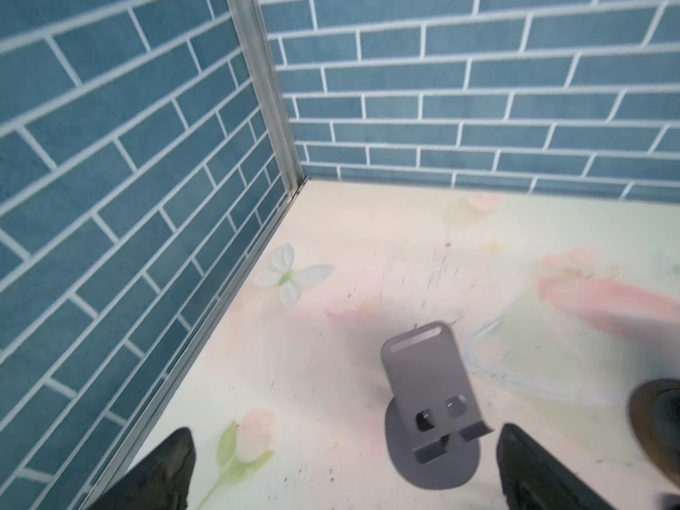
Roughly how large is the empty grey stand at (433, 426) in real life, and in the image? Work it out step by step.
Real size ~ 14.0 cm
Endpoints: (396, 335), (458, 486)
Apparent size = sqrt((458 - 396)**2 + (486 - 335)**2) = 163 px
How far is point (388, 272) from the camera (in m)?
0.423
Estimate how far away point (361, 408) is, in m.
0.313
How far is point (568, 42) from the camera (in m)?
0.376
